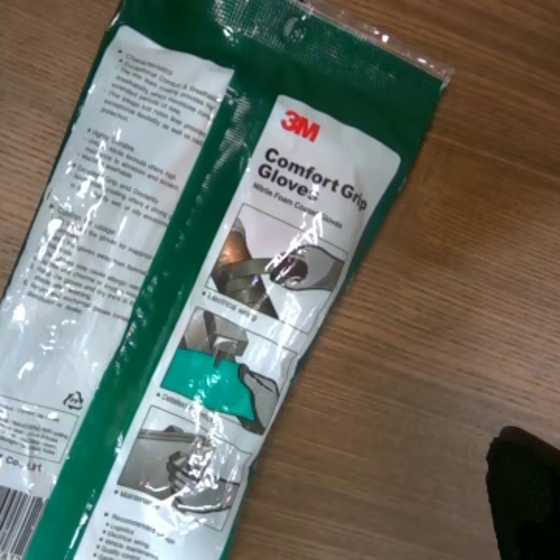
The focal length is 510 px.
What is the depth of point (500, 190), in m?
0.23
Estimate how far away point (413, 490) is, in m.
0.24
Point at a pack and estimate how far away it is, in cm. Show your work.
Position in the image: (251, 122)
Endpoints: (27, 238), (310, 349)
Apparent span = sqrt((310 - 27)^2 + (349 - 238)^2) = 304 px
True span ≈ 12.7 cm
Distance = focal length * true span / apparent span = 510 * 12.7 / 304 = 21.3 cm
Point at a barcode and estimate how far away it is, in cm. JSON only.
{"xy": [2, 512], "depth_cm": 21.6}
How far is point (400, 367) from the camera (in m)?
0.24
